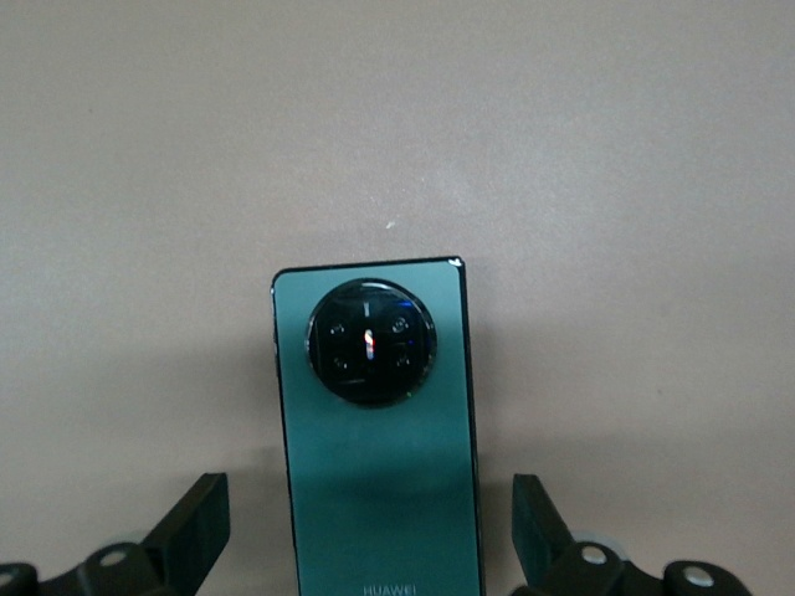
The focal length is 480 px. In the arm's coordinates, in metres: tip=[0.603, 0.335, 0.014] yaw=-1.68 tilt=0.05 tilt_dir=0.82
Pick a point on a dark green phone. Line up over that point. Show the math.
Dark green phone: pixel (370, 340)
Spot straight below the gripper: (373, 475)
Gap right in the picture ≈ 0.000 m
Gap up in the picture ≈ 0.048 m
Picture right, in the arm's axes = (cos(yaw), sin(yaw)) = (cos(-1.68), sin(-1.68)) = (-0.109, -0.994)
Picture up, in the arm's axes = (-sin(yaw), cos(yaw)) = (0.994, -0.109)
Move = gap right · picture right + gap up · picture up = 0.000 · (-0.109, -0.994) + 0.048 · (0.994, -0.109) = (0.048, -0.005) m
New position = tip + move = (0.603, 0.335) + (0.048, -0.005) = (0.651, 0.330) m
Length of the move = √(0.048² + (-0.005)²) = 0.048 m
Lined up already (within 0.02 m)? 0.048 ≥ 0.02, so no
